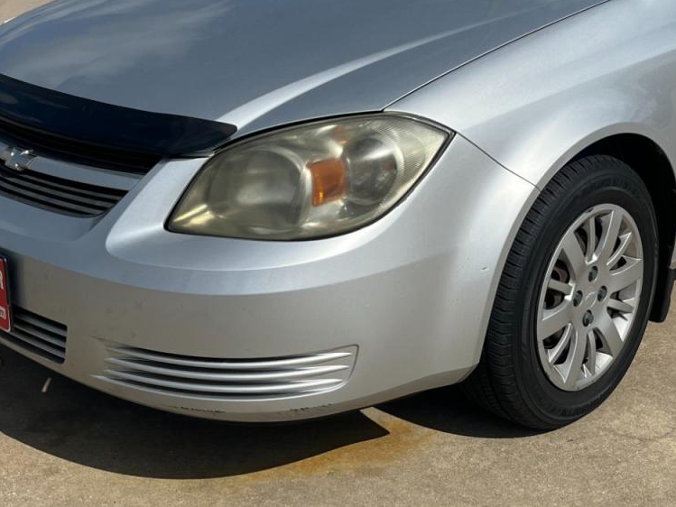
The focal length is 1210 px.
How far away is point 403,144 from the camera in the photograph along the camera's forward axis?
272 centimetres

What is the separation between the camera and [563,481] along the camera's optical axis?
306 centimetres

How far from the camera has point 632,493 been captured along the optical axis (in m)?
2.99

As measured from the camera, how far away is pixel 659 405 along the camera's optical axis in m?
3.43

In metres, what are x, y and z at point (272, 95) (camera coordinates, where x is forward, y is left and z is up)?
(2.81, 0.15, 0.37)

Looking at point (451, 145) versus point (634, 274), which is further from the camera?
point (634, 274)

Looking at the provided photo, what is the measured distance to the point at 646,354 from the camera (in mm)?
3740

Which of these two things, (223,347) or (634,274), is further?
(634,274)

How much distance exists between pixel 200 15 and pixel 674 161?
4.56 ft

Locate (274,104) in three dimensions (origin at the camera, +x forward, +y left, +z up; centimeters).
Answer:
(278, 14, 34)

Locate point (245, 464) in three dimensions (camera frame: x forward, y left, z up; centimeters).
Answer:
(318, 23, -54)

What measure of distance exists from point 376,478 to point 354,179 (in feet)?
2.74

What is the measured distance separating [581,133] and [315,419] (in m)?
1.04

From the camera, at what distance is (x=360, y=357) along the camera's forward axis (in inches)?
109

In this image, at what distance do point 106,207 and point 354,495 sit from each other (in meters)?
0.92

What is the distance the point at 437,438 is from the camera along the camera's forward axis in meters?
3.27

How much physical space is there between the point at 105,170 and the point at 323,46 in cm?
62

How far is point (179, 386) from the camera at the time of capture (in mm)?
2794

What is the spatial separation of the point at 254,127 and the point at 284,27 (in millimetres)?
569

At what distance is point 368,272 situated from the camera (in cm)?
267
